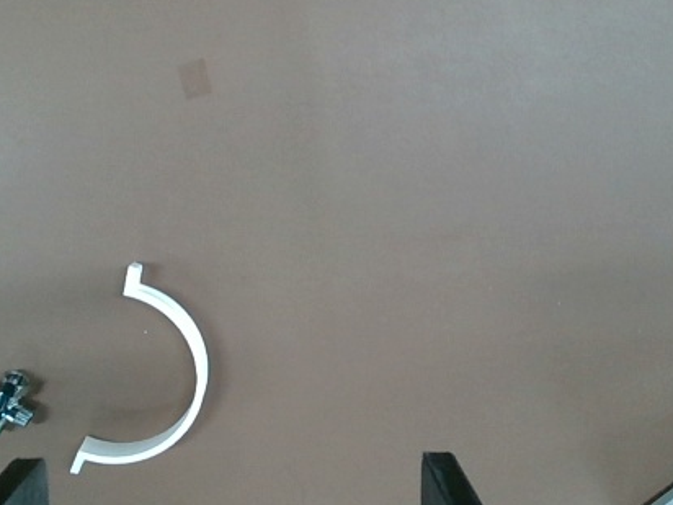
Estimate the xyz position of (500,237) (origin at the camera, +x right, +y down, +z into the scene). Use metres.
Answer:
(0.142, -0.013, 0.569)

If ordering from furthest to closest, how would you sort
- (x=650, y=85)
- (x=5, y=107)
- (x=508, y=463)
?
(x=508, y=463), (x=650, y=85), (x=5, y=107)

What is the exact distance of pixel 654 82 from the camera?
0.561 metres

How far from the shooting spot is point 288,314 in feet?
1.846

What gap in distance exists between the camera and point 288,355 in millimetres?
569

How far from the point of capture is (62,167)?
0.526m

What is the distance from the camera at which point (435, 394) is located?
0.586 metres

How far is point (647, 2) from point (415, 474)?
45.9 cm

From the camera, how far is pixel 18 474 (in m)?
0.135

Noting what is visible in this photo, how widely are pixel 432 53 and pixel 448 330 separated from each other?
24.2 cm

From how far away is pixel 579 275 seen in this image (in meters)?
0.581

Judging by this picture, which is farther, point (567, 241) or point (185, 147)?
point (567, 241)

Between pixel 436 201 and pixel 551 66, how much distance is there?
0.150m

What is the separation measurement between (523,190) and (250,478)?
14.01 inches

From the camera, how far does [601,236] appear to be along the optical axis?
0.577 metres

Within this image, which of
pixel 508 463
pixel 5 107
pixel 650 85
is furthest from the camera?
pixel 508 463

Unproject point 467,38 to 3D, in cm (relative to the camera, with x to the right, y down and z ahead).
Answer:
(11.0, -18.1, 54.1)

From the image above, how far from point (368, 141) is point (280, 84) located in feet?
0.294

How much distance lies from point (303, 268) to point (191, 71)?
0.195 m

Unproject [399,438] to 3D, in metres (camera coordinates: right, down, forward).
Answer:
(0.056, 0.169, 0.589)

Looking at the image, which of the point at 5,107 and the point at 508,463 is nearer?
the point at 5,107

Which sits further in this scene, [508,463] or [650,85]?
[508,463]

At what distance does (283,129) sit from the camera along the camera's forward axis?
53.8 cm
